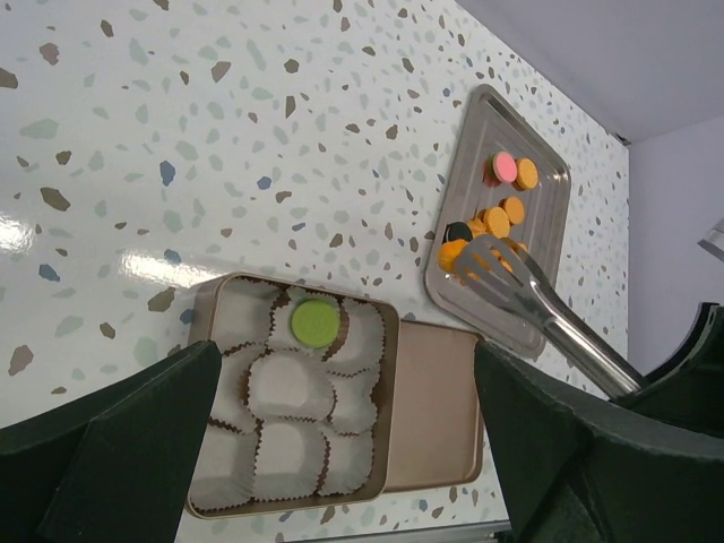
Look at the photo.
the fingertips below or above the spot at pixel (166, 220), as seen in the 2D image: below
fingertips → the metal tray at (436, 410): 0.413 meters
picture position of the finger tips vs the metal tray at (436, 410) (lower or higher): higher
